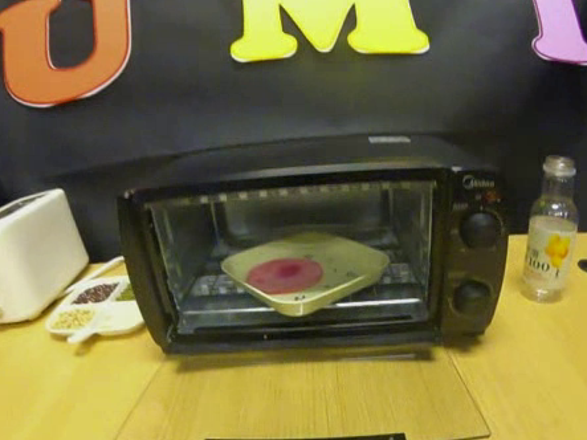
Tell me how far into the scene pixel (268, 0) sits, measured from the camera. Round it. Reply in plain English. Pixel (268, 0) sits about 63 cm away.
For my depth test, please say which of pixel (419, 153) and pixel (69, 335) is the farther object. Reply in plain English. The more distant is pixel (69, 335).
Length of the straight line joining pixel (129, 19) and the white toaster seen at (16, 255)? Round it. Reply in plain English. Roughly 48 cm in a straight line.
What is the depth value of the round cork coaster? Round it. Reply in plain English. There isn't a round cork coaster in this view.
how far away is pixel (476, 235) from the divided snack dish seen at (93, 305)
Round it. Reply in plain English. My estimate is 44 cm.
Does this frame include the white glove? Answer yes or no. no
